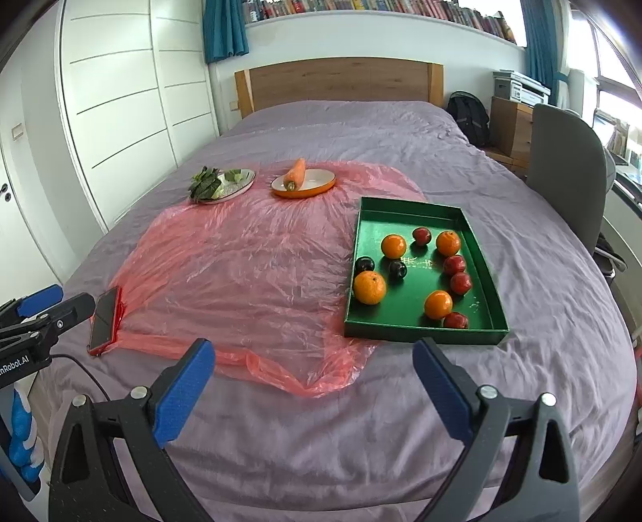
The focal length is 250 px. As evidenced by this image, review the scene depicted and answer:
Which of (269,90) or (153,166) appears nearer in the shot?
(153,166)

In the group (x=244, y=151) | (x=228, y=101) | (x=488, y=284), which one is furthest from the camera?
(x=228, y=101)

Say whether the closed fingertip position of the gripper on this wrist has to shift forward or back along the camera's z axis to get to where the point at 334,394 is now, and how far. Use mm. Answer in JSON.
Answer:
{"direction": "forward", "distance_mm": 108}

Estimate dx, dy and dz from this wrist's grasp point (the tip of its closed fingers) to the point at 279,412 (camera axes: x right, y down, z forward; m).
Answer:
(-0.036, 0.112, 0.095)

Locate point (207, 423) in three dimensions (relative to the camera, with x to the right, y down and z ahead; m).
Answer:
(-0.116, 0.169, 0.214)

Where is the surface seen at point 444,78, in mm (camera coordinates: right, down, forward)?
(956, -1392, 1198)

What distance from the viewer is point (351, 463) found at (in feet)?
0.587

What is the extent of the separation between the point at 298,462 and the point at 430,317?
228 mm

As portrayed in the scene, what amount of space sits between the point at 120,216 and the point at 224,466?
127.1cm

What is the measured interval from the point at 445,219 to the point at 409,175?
0.791ft

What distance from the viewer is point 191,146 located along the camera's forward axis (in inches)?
57.26

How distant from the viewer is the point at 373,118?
1.146 m

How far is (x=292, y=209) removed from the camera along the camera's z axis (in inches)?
20.48

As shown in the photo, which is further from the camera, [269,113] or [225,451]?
[269,113]

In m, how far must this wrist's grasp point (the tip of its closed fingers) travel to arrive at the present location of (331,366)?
0.146

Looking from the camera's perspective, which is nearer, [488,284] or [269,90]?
[488,284]

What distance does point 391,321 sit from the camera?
29.8 cm

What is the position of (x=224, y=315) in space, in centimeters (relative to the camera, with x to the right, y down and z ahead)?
(-12.5, 6.4, 32.9)

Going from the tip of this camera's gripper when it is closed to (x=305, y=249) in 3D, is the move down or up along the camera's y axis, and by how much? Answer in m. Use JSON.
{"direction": "up", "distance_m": 0.069}

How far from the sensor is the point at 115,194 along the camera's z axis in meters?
0.892

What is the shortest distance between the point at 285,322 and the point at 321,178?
0.456 metres

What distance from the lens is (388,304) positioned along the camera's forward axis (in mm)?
318

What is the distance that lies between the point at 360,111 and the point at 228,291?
1.316 metres

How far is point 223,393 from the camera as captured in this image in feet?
0.797

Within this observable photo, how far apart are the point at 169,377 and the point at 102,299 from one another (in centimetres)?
50.4

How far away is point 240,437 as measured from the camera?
0.203m

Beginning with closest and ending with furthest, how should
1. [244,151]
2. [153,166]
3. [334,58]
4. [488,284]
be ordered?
[488,284], [244,151], [153,166], [334,58]
